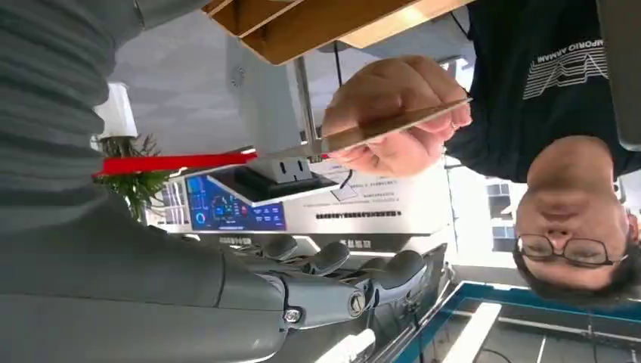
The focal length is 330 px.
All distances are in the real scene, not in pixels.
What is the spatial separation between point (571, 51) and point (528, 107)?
9.9cm

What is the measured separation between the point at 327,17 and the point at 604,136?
52.1 centimetres

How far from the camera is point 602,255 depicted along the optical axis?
0.44 meters

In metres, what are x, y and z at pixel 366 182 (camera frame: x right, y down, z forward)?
(0.785, -0.022, 5.648)

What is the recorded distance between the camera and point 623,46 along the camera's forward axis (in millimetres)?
139

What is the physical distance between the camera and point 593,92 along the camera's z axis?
0.51m

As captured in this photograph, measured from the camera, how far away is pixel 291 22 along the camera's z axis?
0.25m

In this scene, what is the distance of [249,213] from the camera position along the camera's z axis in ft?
21.13

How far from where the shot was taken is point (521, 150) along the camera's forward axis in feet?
1.95

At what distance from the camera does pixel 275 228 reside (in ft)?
21.79

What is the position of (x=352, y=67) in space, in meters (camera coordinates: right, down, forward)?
(0.297, -1.108, 3.112)

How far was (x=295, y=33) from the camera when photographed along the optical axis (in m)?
0.25

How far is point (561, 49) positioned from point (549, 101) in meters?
0.08

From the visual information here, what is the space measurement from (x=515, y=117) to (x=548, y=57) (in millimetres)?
106

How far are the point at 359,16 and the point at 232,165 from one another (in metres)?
1.30

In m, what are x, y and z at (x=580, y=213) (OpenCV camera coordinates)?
(0.363, 0.042, 0.454)

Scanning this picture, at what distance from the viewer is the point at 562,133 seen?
0.54 m
